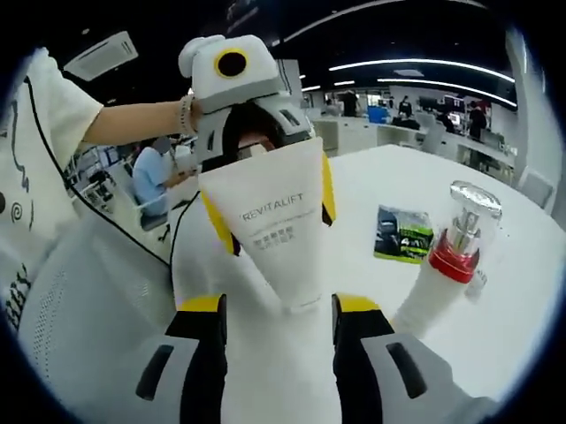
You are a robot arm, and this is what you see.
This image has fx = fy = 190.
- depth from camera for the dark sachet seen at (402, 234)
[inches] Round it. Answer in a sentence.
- Seen from the camera, the dark sachet seen at (402, 234) lies at a depth of 11 in.
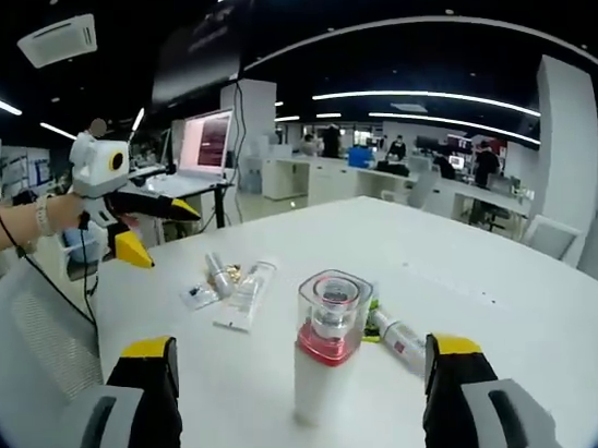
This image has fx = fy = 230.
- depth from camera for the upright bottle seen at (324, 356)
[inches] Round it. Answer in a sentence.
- Seen from the camera, the upright bottle seen at (324, 356) lies at a depth of 5 in.
